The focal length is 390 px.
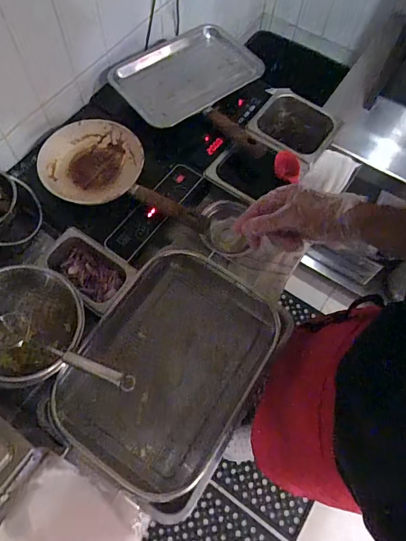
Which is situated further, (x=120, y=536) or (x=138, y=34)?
(x=138, y=34)

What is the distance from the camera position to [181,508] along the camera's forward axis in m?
0.591

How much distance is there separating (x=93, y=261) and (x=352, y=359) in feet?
1.606

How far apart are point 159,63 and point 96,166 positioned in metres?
0.295

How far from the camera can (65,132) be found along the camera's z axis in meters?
0.805

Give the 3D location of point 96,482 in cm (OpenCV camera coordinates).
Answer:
(-15.6, 30.8, 57.6)

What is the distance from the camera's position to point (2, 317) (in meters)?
0.655

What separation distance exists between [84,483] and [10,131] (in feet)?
2.137

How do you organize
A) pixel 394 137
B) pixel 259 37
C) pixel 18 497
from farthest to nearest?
pixel 259 37, pixel 394 137, pixel 18 497

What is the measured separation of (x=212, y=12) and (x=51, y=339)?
1.258 m

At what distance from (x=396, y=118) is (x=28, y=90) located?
91.7 cm

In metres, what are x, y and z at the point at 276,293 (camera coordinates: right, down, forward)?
(0.139, 0.042, 0.743)

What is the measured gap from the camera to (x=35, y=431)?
1.962 ft

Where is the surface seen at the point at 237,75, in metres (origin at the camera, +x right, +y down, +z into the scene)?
(0.079, -0.456, 0.899)

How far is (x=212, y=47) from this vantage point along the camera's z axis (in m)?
0.923

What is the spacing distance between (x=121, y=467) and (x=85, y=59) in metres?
0.804

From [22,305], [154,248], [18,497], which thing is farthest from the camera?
[154,248]

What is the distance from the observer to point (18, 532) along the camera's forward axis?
1.717 feet

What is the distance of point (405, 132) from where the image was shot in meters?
1.065

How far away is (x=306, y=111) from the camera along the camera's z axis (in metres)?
0.918

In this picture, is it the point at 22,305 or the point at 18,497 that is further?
the point at 22,305

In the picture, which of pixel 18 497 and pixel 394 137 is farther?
pixel 394 137

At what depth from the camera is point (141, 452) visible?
660mm
